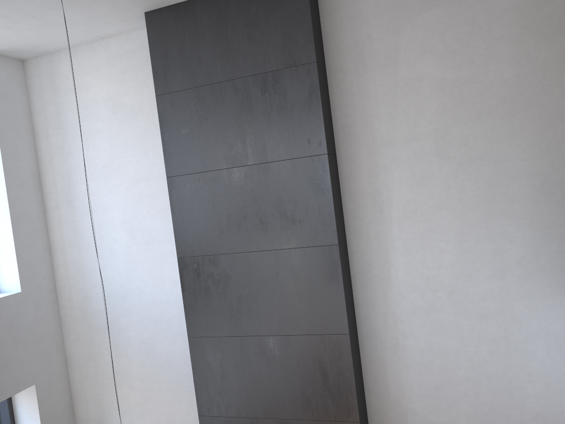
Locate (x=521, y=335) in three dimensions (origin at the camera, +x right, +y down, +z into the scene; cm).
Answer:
(188, 97, 385)

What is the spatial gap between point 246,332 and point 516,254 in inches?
90.5

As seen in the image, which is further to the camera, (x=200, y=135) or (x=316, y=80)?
(x=200, y=135)

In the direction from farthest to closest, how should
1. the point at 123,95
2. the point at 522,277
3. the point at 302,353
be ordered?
the point at 123,95 → the point at 302,353 → the point at 522,277

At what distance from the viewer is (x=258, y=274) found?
13.7 feet

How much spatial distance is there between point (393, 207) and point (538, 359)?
5.33 ft

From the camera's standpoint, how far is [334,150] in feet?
13.6

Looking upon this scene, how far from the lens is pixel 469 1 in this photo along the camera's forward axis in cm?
378

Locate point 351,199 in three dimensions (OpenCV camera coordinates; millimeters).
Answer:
(594, -111, 4199)

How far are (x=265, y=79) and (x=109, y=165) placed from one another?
1.98 meters

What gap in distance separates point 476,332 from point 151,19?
12.6 ft

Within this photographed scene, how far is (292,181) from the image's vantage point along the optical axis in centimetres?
402

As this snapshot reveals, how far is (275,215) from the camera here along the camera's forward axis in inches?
161

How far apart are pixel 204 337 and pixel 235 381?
0.48 meters

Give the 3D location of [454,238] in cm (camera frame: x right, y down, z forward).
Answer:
(139, 21, 395)

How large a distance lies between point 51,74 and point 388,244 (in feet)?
12.7

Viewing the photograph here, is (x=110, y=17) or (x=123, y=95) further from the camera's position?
(x=123, y=95)

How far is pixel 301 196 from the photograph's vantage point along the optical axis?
401cm

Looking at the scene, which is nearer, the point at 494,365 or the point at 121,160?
the point at 494,365

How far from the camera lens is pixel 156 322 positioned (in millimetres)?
4942

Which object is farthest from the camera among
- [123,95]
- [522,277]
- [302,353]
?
[123,95]

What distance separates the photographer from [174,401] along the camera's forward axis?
495 cm

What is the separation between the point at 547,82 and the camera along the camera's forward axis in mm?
3655
